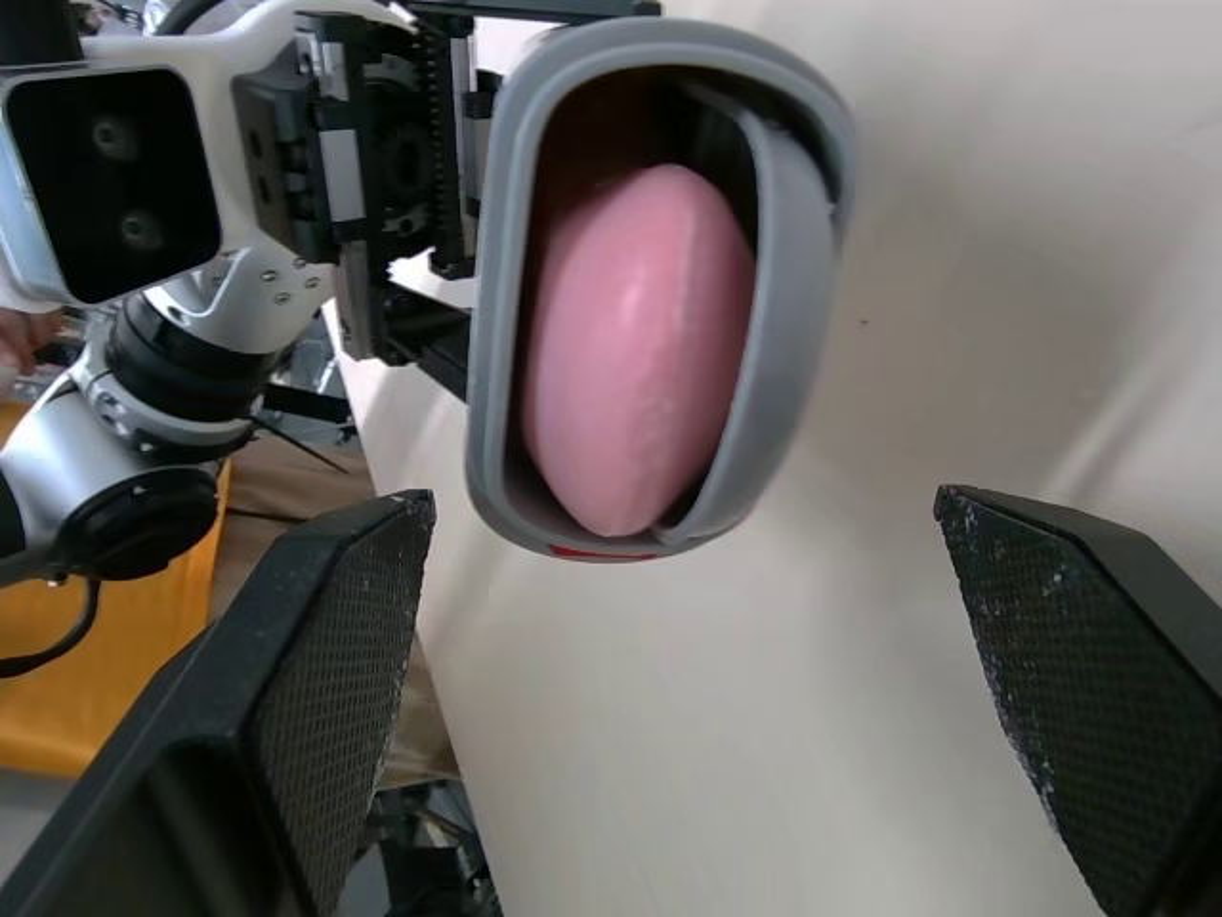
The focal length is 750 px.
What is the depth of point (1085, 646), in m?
0.070
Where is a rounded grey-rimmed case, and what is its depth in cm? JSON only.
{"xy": [795, 125], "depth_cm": 7.7}
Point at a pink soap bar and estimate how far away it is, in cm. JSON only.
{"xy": [646, 277], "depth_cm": 7.2}
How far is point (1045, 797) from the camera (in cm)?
7.7
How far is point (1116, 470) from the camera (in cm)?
11.3
